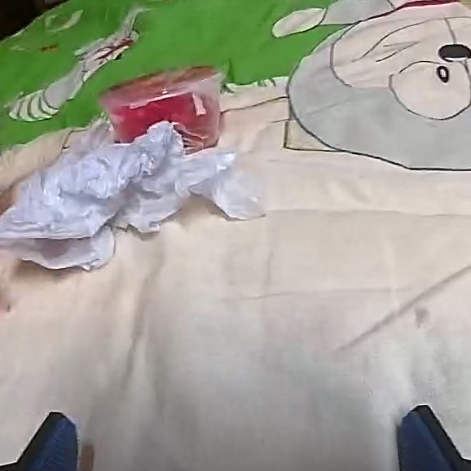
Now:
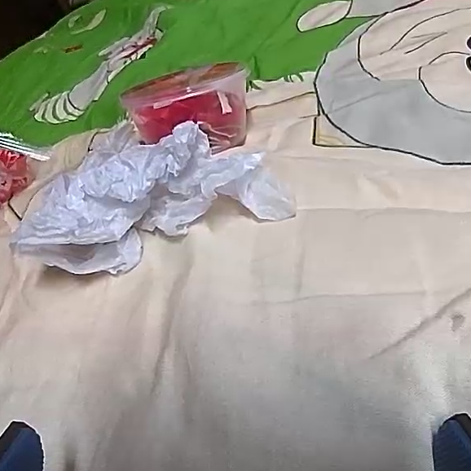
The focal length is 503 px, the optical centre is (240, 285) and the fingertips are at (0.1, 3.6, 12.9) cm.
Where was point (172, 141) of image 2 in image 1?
[147, 140]
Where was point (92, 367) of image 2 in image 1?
[65, 358]
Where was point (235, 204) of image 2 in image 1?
[206, 203]
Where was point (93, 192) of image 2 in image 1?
[68, 189]
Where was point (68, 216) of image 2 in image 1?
[44, 211]
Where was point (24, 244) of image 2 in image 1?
out of view
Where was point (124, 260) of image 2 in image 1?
[98, 255]
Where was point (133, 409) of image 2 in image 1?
[106, 399]
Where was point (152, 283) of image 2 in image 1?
[125, 278]
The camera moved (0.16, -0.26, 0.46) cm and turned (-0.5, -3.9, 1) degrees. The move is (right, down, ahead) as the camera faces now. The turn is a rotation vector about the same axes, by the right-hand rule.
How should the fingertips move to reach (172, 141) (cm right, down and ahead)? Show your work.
In image 1: (147, 140)
Lens distortion: small
With the camera's turn undone = (147, 140) rotated by (0.5, 3.9, -1) degrees = (179, 138)
Parallax in x = 179 - 172 = 7 px, too small to triangulate
Estimated depth ~ 16.8 cm
Right of the camera ~ -2.3 cm
Down from the camera ~ -5.0 cm
From the fingertips = (right, down, depth) - fingertips = (-2.3, -5.0, 16.8) - (0.1, 3.6, 12.9) = (-2.4, -8.6, 3.9) cm
Between the fingers? no
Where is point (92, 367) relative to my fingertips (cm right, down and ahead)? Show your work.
In image 1: (65, 358)
Lens distortion: too large to triangulate
Estimated depth ~ 15.6 cm
Right of the camera ~ -4.8 cm
Down from the camera ~ 2.6 cm
From the fingertips = (right, down, depth) - fingertips = (-4.8, 2.6, 15.6) - (0.1, 3.6, 12.9) = (-4.9, -1.0, 2.7) cm
Between the fingers? no
